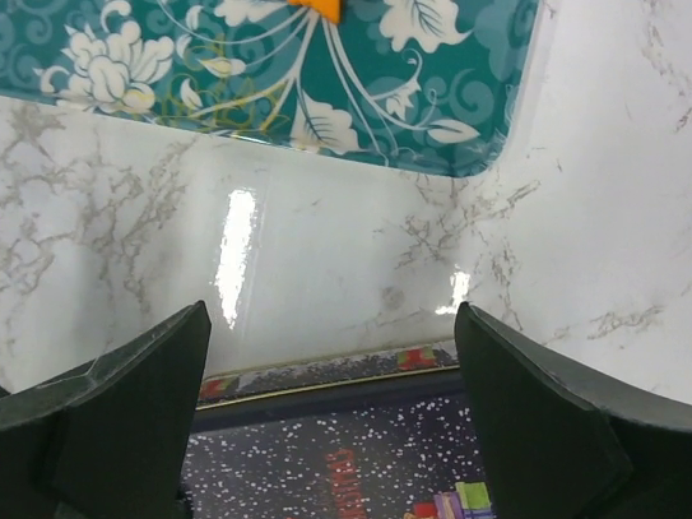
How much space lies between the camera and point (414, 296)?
27.6 centimetres

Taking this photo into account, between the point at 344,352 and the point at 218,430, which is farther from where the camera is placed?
the point at 344,352

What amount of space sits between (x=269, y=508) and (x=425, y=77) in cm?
22.2

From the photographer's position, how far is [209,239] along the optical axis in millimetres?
284

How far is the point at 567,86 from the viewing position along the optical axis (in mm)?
254

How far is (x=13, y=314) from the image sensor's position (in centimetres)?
30.2

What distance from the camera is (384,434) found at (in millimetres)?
216

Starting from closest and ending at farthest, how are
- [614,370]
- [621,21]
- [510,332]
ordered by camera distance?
[510,332]
[621,21]
[614,370]

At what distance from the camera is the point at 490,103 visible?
25.6 cm

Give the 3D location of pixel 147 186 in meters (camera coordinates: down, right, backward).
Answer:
(-0.042, -0.115, -0.284)

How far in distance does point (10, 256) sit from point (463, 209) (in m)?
0.27

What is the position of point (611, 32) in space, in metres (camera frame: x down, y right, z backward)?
(-0.114, 0.134, -0.249)

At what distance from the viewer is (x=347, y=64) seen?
0.26 meters

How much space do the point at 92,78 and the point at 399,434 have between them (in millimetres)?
251

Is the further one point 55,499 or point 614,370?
point 614,370

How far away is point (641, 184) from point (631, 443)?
235 millimetres

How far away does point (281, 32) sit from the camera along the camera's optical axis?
0.856 feet

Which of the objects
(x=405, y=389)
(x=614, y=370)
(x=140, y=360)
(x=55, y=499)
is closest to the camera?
(x=55, y=499)

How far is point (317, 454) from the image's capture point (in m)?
0.22

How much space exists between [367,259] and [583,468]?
205mm

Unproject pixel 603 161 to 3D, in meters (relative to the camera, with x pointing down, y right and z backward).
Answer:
(-0.051, 0.133, -0.257)

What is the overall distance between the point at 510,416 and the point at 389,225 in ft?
0.58
